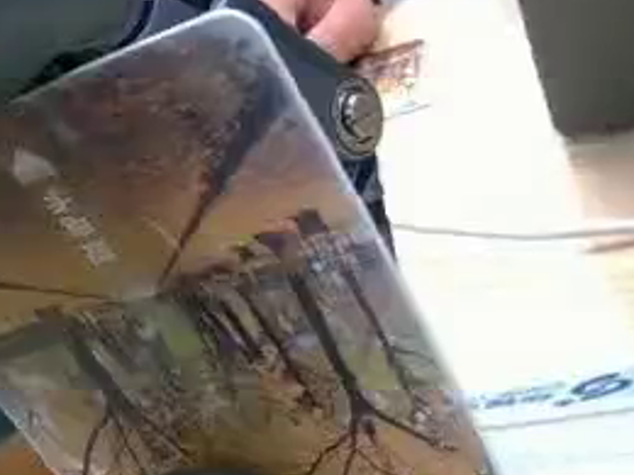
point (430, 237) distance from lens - 290 millimeters
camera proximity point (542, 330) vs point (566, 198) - point (542, 330)
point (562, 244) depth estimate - 262 millimeters
